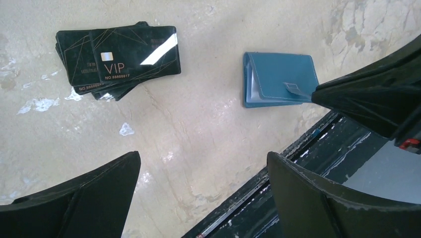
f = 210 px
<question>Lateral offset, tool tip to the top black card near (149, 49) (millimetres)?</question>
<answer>left by 63 millimeters</answer>
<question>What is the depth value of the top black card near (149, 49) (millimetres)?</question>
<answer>about 236 millimeters</answer>
